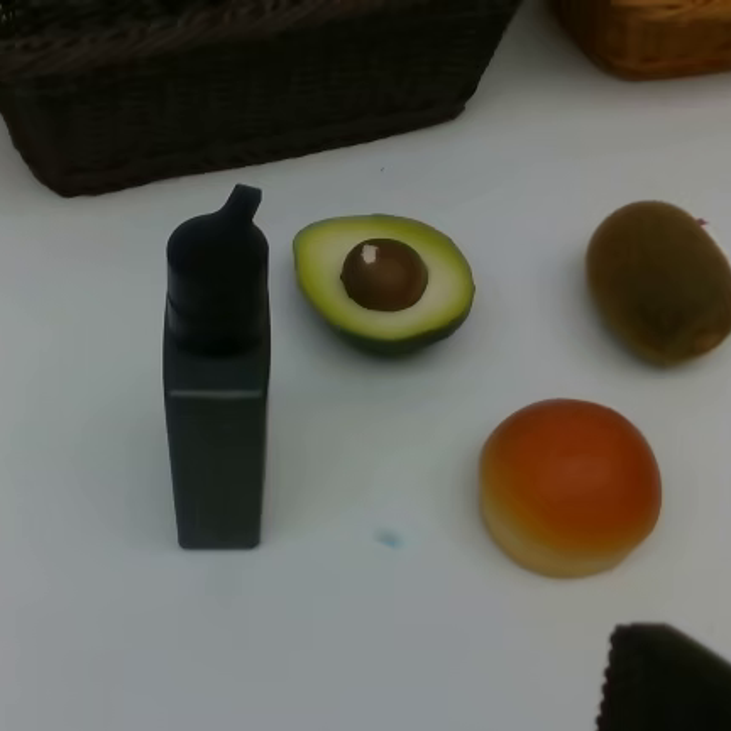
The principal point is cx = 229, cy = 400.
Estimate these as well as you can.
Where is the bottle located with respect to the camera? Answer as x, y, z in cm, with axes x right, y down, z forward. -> -0.3, -4.1, 29.0
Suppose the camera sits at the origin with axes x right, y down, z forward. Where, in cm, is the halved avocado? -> 7.0, -5.4, 46.1
